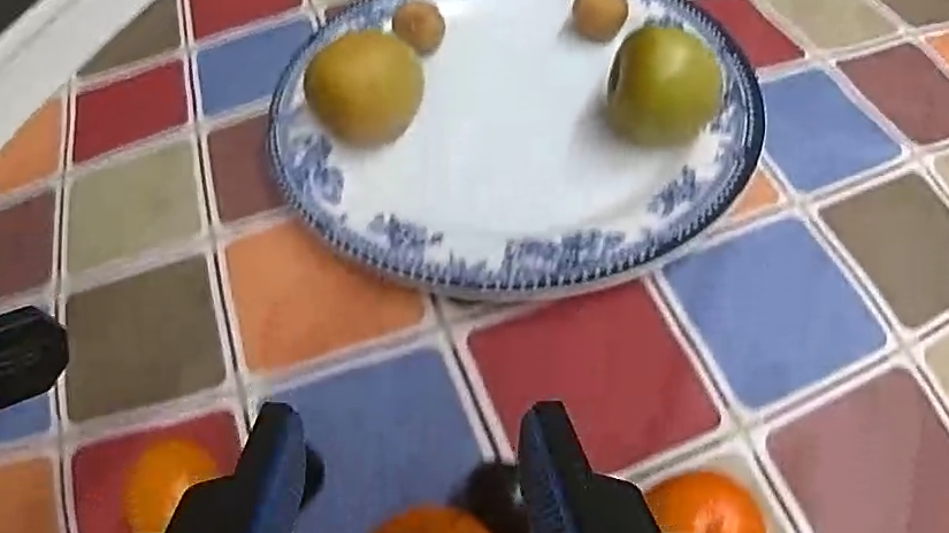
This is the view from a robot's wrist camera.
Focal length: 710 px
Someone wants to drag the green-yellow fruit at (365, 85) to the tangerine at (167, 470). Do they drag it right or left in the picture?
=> Left
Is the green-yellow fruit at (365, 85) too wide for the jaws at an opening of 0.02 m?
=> Yes
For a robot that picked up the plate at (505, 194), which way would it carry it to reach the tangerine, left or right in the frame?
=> Left
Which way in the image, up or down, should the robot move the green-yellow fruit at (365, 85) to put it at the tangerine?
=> Down
